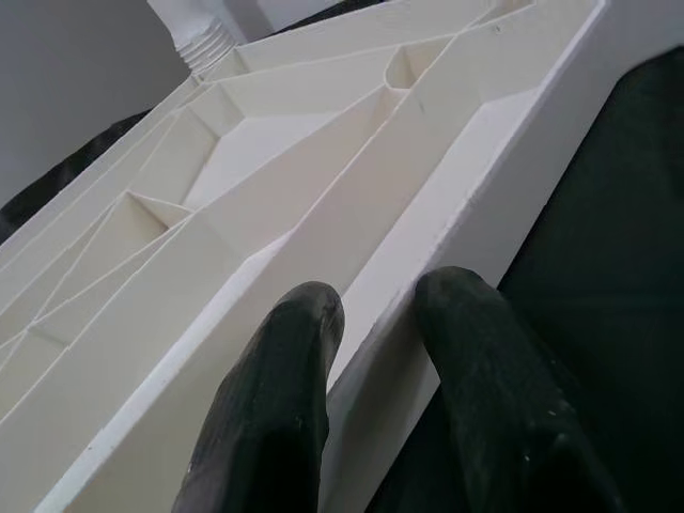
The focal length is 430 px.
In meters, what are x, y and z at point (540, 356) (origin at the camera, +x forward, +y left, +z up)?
(0.063, -0.029, -0.015)

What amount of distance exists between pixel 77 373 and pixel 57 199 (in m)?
0.169

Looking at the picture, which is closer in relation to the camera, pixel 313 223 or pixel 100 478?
pixel 100 478

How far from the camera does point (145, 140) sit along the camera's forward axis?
28.0 centimetres

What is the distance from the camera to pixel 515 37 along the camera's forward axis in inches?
6.31

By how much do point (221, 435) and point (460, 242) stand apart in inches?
2.73

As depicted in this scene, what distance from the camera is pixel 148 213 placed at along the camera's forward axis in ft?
0.782

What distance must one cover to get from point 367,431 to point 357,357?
0.060 ft

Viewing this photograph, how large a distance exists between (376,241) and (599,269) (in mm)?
70

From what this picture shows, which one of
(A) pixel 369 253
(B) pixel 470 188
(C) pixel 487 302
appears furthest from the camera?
(A) pixel 369 253

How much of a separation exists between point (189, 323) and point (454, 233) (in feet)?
0.371

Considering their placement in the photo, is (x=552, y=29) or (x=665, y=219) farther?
(x=552, y=29)

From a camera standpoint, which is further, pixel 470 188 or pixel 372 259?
pixel 372 259

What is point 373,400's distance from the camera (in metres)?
0.094

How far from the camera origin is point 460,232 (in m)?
0.105

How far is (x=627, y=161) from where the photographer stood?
12.1 centimetres

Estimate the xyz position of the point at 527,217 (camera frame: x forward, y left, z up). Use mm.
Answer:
(127, -54, 10)

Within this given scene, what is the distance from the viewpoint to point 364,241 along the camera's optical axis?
0.149 m

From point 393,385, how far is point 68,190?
276mm

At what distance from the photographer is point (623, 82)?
0.467 ft

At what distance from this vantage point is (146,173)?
0.273 meters

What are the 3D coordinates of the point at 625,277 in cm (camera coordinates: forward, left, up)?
(10.3, -6.8, -0.6)

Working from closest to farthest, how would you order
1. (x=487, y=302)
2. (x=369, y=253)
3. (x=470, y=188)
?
(x=487, y=302) → (x=470, y=188) → (x=369, y=253)
